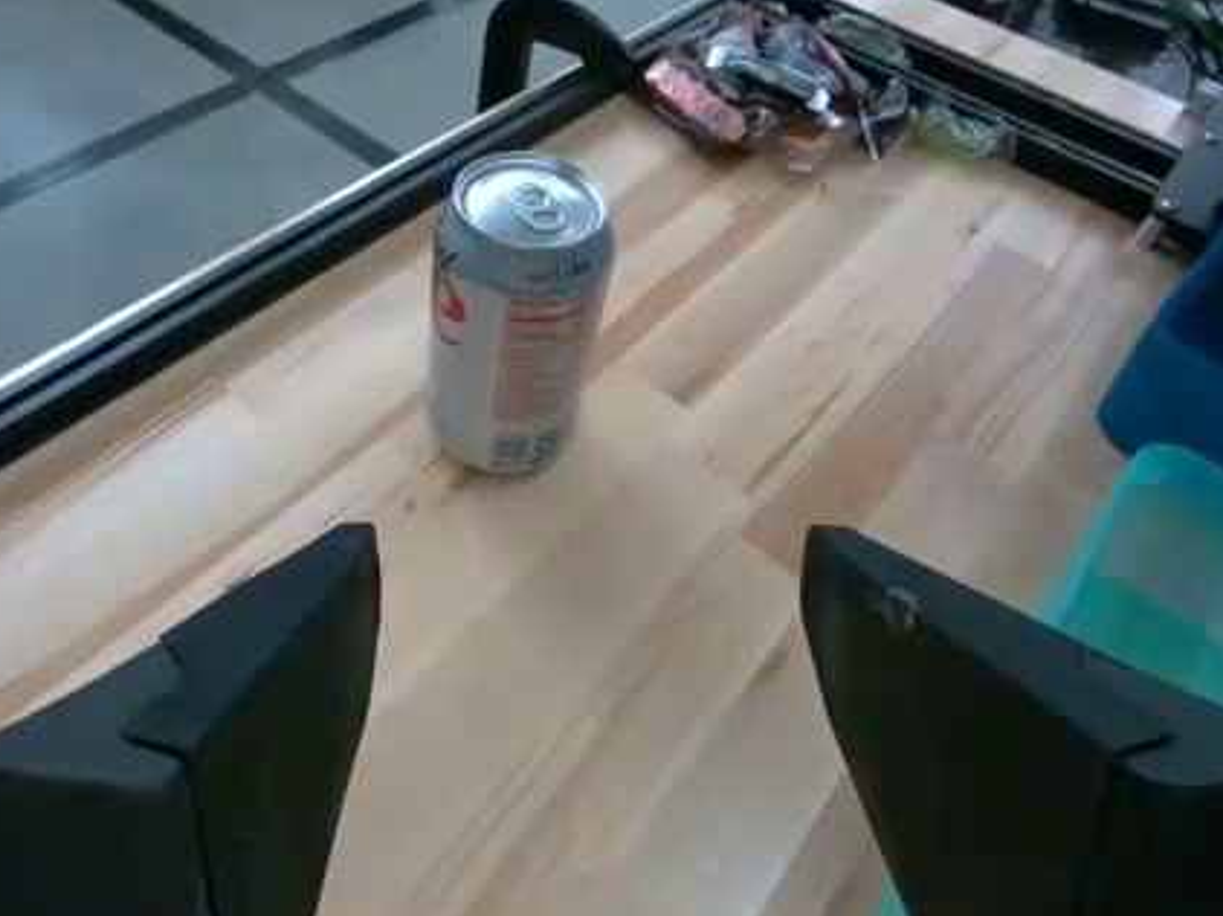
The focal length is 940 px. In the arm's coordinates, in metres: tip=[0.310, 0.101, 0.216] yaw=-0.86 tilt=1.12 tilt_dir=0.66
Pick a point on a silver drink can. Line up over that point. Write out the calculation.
Silver drink can: pixel (517, 311)
Going straight down, the gripper lands: below the picture
Error right in the picture ~ 0.002 m
Error up in the picture ~ 0.189 m
Picture right, in the arm's axes = (cos(yaw), sin(yaw)) = (cos(-0.86), sin(-0.86)) = (0.652, -0.758)
Picture up, in the arm's axes = (-sin(yaw), cos(yaw)) = (0.758, 0.652)
Move = error right * picture right + error up * picture up = 0.002 * (0.652, -0.758) + 0.189 * (0.758, 0.652) = (0.145, 0.122) m
Target = tip + move = (0.310, 0.101) + (0.145, 0.122) = (0.455, 0.223) m
Distance to move = sqrt(0.145**2 + 0.122**2) = 0.189 m
Lined up before the move (within 0.02 m)? 0.189 >= 0.02, so no
